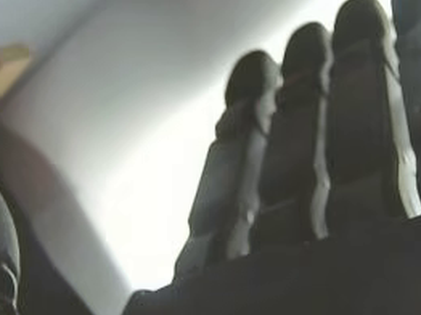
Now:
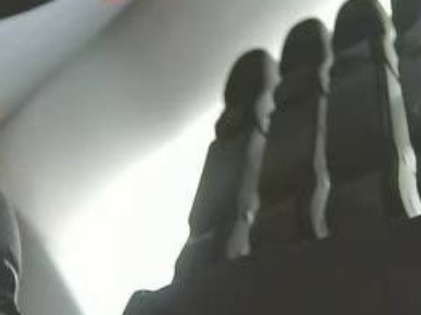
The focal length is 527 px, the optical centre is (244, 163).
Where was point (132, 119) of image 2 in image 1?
[165, 66]
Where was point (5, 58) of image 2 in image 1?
out of view
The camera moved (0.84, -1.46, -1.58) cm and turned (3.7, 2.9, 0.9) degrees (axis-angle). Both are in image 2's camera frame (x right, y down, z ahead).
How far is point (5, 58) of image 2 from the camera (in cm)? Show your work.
In image 1: out of view, so can't triangulate
Estimated depth ≈ 37.8 cm
